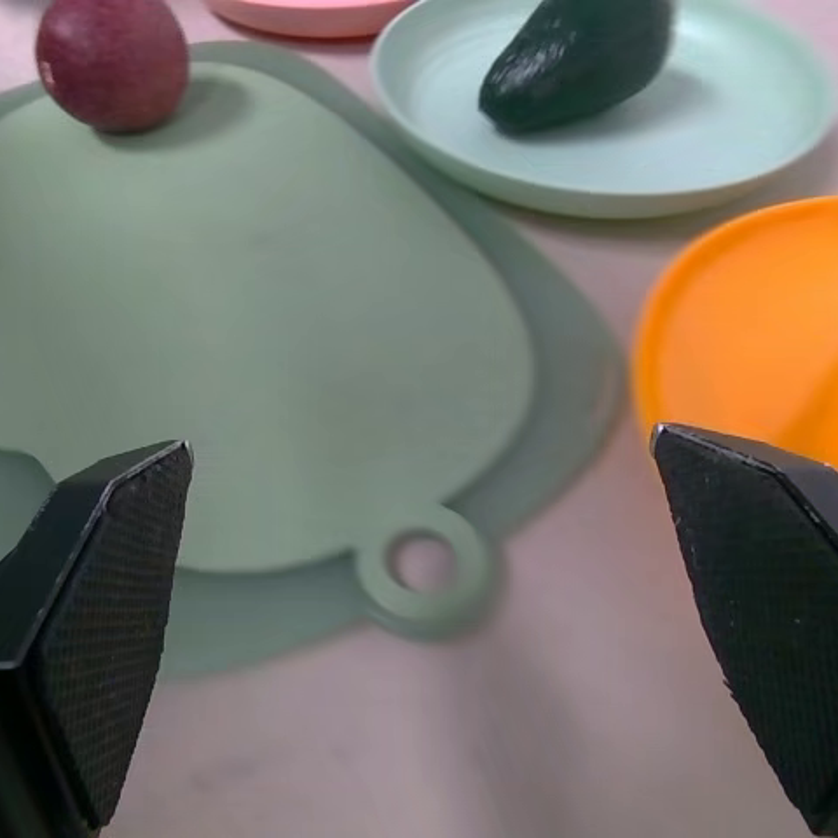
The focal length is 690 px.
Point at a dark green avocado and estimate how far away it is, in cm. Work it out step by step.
Location: (582, 56)
Endpoints: (491, 66), (660, 66)
Apparent size = 660 - 491 = 169 px
True size ≈ 6.7 cm
Depth = focal length × true size / apparent size = 690 × 6.7 / 169 = 27.4 cm
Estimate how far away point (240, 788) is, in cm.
15.3
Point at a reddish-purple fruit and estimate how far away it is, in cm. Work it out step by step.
Location: (112, 56)
Endpoints: (39, 66), (187, 66)
Apparent size = 187 - 39 = 148 px
True size ≈ 6.0 cm
Depth = focal length × true size / apparent size = 690 × 6.0 / 148 = 28.0 cm
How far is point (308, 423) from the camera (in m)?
0.21
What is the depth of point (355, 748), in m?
0.16
